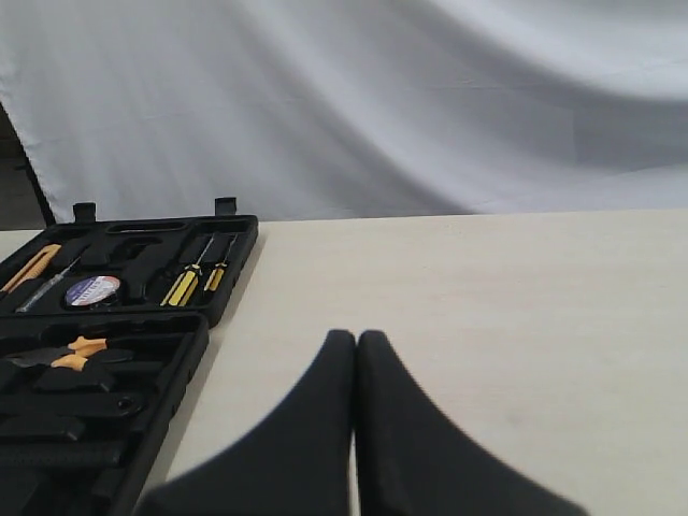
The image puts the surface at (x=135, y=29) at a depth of 110cm.
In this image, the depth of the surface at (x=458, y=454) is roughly 7cm.
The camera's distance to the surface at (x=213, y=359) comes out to 46cm.
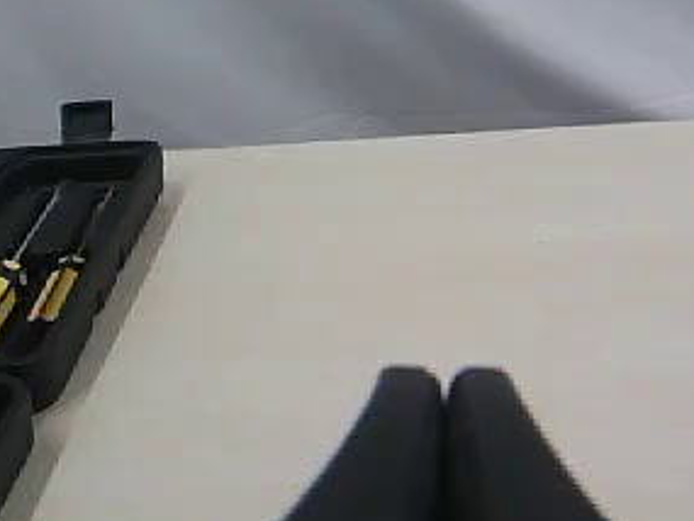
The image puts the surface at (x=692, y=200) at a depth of 61cm.
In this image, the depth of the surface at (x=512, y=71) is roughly 115cm.
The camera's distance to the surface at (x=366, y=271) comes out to 58cm.
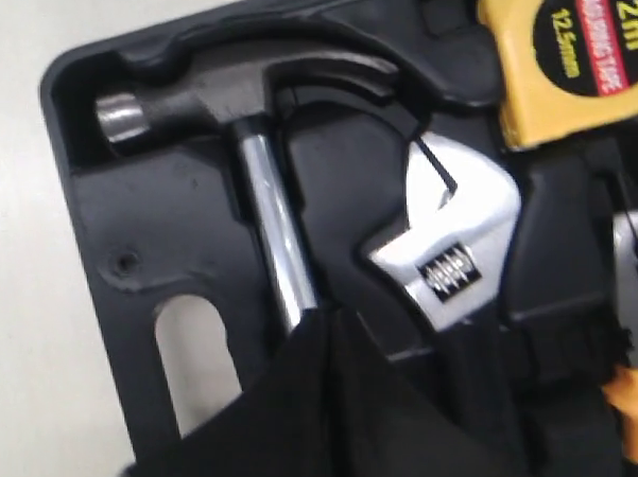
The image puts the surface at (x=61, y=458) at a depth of 20cm.
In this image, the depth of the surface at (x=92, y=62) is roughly 18cm.
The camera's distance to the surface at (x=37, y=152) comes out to 20cm.
